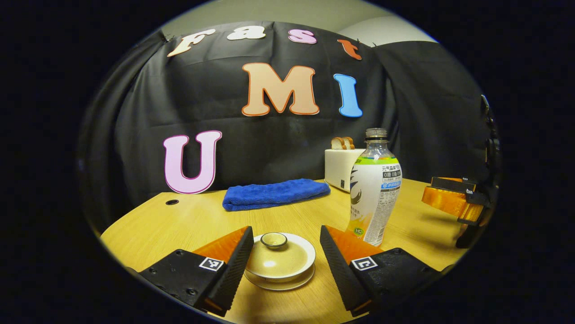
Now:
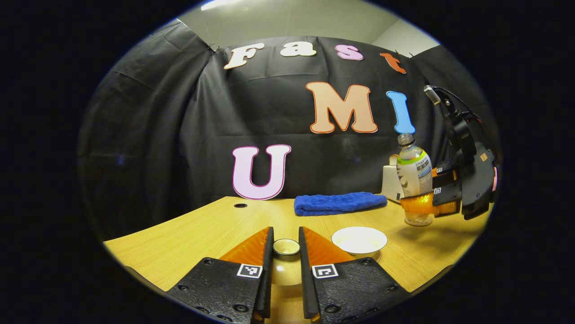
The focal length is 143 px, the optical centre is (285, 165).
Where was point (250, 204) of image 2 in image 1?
[182, 199]
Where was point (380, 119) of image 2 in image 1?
[322, 101]
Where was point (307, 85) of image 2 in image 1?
[244, 66]
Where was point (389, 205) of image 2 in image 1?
[333, 194]
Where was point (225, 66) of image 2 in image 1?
[169, 54]
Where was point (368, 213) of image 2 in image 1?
[307, 205]
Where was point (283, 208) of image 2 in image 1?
[214, 202]
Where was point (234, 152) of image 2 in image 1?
[165, 142]
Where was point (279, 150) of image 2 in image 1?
[209, 137]
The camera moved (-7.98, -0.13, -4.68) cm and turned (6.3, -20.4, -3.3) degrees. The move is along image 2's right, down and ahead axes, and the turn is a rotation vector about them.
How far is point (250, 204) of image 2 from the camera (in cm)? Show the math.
In image 1: (182, 199)
Lens distortion: too large to triangulate
Estimated depth ≈ 57.4 cm
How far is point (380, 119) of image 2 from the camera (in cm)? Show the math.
In image 1: (322, 101)
Lens distortion: too large to triangulate
Estimated depth ≈ 63.1 cm
